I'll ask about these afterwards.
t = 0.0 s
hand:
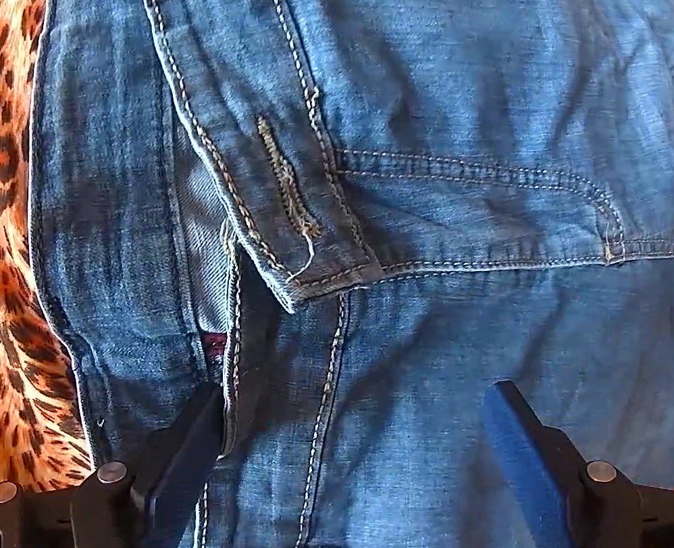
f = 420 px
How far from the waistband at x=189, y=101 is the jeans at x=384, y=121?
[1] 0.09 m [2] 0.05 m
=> 2
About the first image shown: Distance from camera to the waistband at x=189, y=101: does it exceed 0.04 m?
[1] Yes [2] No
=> 1
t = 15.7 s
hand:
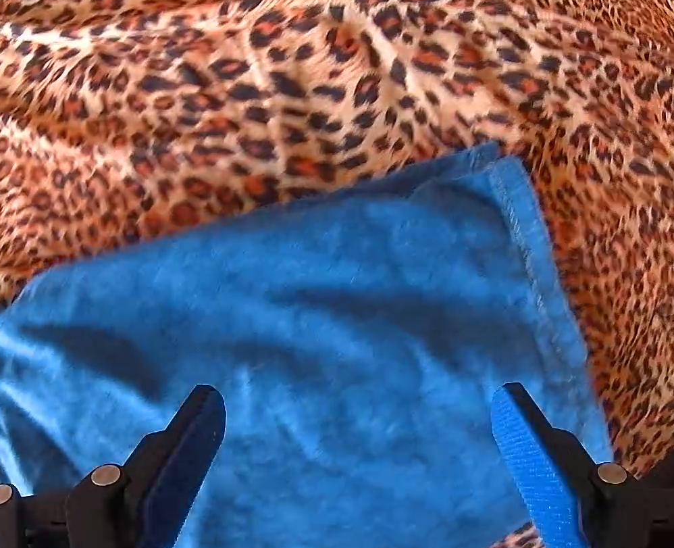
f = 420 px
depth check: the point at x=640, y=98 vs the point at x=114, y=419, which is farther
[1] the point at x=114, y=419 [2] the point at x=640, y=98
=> 2
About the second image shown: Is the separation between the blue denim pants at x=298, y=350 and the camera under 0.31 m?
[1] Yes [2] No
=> 1
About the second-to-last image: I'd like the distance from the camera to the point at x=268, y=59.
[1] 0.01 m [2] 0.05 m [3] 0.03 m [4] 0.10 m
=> 4
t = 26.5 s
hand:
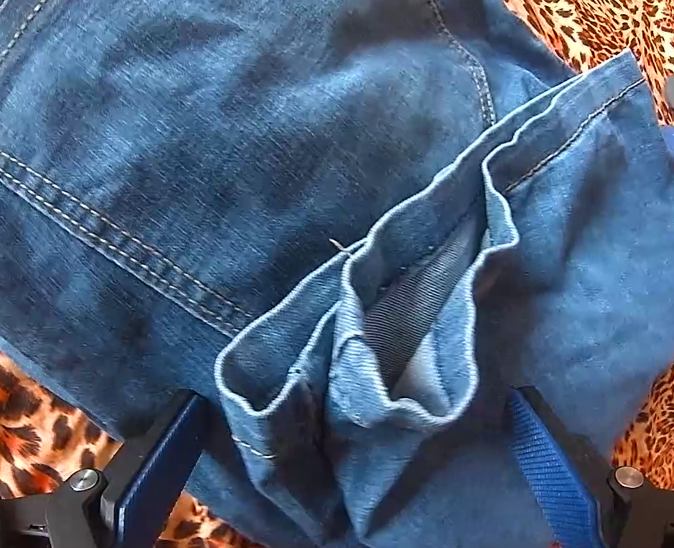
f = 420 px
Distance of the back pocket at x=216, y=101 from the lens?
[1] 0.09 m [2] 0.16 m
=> 1
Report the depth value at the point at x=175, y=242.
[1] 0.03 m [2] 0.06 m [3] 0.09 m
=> 3
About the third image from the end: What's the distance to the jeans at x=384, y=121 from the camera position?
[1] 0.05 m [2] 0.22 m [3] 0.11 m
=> 3
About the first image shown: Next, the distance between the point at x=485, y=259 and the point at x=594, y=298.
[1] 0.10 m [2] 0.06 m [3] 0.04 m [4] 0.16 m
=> 2
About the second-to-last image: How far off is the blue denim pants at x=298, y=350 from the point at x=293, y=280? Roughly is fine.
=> 0.03 m
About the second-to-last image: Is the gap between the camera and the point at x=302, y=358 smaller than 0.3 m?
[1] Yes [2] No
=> 1
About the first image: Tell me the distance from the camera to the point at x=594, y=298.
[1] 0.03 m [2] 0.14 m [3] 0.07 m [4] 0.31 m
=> 2
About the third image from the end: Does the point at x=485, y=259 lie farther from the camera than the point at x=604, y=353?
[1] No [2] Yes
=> 1
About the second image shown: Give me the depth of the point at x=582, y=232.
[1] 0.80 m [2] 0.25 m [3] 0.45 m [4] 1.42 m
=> 2
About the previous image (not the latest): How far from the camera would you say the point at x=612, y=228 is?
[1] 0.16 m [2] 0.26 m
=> 2
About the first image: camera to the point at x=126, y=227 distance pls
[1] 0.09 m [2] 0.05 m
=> 1
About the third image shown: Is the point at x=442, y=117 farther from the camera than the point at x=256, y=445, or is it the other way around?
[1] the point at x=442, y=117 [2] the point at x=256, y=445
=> 1
